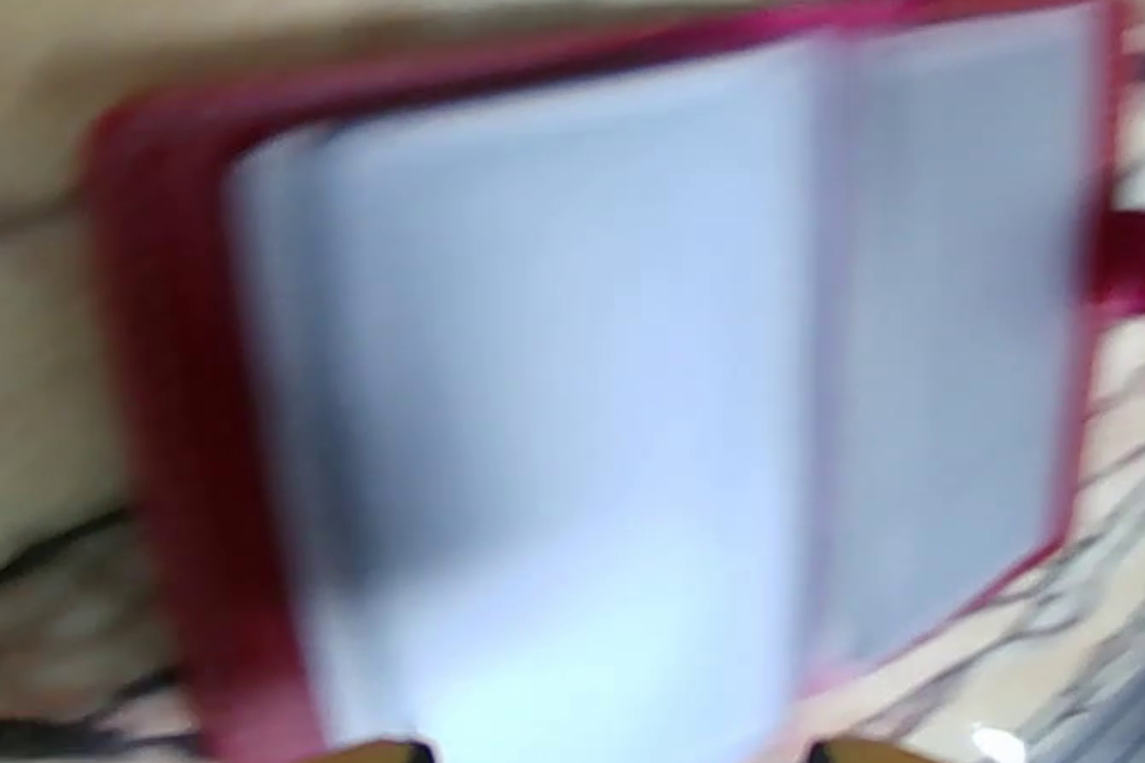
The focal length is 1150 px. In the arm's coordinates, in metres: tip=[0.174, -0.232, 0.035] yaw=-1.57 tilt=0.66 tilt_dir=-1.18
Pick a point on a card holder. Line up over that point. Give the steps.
Card holder: at (159, 337)
Spot straight below the gripper: (435, 635)
Gap right in the image ≈ -0.023 m
Gap up in the image ≈ 0.035 m
Image right, in the arm's axes = (cos(yaw), sin(yaw)) = (cos(-1.57), sin(-1.57)) = (0.001, -1.000)
Image up, in the arm's axes = (-sin(yaw), cos(yaw)) = (1.000, 0.001)
Move = gap right × image right + gap up × image up = -0.023 × (0.001, -1.000) + 0.035 × (1.000, 0.001) = (0.035, 0.023) m
Target = tip + move = (0.174, -0.232) + (0.035, 0.023) = (0.209, -0.209) m
Distance to move = √(0.035² + 0.023²) = 0.042 m
Lined up before moving (within 0.02 m)? 0.042 ≥ 0.02, so no
